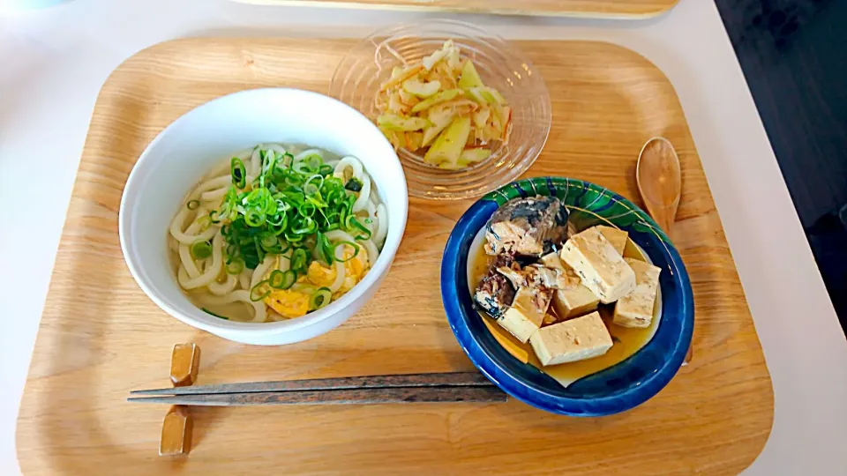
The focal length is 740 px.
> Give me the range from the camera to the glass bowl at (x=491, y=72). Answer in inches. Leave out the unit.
19.9
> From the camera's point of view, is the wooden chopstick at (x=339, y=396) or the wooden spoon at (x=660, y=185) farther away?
wooden spoon
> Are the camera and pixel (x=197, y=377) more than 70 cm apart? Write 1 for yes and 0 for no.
0
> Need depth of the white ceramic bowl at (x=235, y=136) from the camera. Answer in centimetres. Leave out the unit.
42.4
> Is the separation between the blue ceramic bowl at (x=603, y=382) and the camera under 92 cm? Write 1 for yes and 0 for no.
1
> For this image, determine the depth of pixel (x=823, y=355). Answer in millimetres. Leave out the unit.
448
